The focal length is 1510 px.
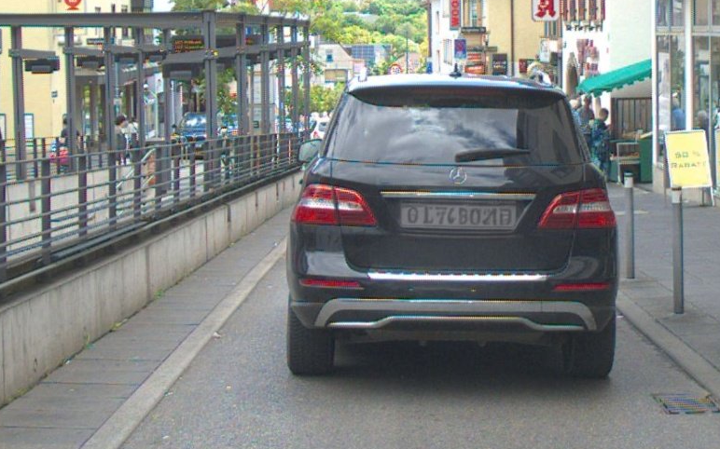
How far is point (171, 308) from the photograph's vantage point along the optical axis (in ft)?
39.1

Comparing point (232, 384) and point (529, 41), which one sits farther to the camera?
point (529, 41)

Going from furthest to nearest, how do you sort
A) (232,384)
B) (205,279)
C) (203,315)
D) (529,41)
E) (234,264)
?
(529,41) > (234,264) > (205,279) > (203,315) > (232,384)

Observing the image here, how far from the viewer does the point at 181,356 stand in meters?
9.65

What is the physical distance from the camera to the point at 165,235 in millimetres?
12946

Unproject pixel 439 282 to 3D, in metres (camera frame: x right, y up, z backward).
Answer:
(0.42, -0.29, -7.92)

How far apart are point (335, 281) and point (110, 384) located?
4.92ft

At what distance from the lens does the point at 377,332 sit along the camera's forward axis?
27.2 feet

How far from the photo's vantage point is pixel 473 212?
804 centimetres

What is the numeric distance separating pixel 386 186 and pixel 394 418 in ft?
4.00

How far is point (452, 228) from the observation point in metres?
8.20

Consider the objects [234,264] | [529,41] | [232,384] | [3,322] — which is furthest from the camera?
[529,41]

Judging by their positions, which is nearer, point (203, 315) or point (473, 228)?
point (473, 228)

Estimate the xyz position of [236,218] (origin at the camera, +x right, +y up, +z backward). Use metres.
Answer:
(-1.41, 0.07, -17.49)

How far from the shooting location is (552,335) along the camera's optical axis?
8.47 m

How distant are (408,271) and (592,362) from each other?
1.29 metres

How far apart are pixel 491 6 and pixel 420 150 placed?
61740 millimetres

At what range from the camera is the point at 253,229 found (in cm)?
1915

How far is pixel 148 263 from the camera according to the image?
1183 cm

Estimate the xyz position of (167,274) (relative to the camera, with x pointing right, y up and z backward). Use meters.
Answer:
(-1.60, -0.39, -12.72)

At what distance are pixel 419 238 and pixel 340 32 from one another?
26.8m

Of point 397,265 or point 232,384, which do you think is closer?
point 397,265

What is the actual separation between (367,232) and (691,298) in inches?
193
